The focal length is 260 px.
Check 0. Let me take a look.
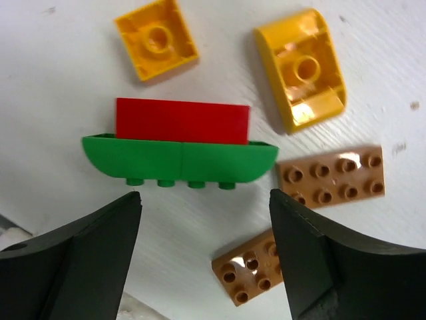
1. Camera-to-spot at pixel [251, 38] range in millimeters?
150 mm
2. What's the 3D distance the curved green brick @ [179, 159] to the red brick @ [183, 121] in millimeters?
18 mm
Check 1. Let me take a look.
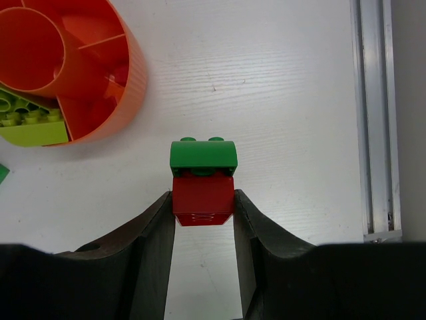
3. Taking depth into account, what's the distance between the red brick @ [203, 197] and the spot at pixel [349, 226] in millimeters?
294 mm
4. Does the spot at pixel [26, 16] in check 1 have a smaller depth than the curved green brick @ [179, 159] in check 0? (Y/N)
N
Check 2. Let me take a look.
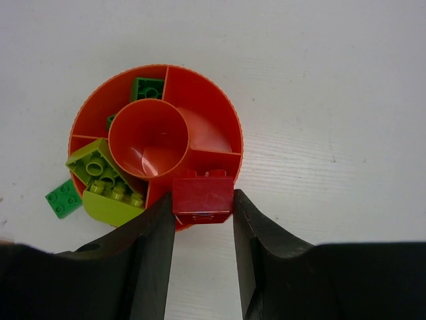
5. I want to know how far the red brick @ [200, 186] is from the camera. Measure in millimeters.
134 mm
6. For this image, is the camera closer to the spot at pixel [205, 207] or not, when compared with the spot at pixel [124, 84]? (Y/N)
Y
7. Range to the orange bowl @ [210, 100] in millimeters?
252 mm
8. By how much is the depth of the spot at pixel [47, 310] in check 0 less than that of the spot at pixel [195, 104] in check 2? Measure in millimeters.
205 mm
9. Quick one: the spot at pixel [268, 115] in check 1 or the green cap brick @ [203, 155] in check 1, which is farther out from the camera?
the spot at pixel [268, 115] in check 1
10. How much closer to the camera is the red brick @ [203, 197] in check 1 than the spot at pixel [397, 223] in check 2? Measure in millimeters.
173 mm
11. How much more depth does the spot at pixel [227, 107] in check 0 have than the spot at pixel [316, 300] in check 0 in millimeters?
41 mm
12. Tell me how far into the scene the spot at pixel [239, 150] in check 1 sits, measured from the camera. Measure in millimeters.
332 mm
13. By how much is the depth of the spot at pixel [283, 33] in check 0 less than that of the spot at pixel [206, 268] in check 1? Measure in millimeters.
217 mm
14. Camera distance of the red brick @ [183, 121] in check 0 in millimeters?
124 mm
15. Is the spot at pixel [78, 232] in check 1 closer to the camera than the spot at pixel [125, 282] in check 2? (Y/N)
N
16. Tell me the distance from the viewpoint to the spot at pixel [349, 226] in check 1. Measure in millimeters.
350 mm
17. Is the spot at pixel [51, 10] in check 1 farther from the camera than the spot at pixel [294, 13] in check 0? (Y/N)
Y
